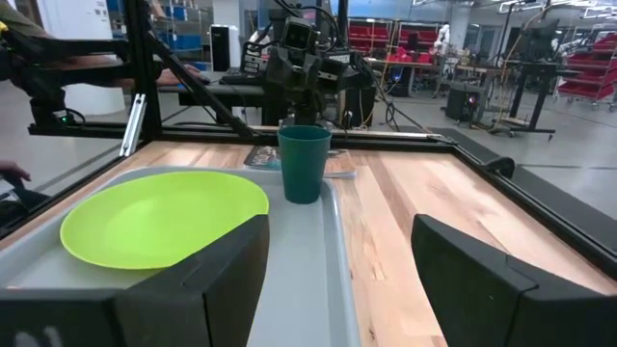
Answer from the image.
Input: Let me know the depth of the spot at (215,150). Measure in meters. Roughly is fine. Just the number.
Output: 0.70
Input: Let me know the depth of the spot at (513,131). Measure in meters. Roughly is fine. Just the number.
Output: 3.93
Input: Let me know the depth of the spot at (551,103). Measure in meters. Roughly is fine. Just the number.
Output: 4.27
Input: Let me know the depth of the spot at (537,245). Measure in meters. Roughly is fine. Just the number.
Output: 0.42
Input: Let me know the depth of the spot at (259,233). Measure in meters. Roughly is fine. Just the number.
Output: 0.09
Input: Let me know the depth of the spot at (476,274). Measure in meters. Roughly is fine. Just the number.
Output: 0.07
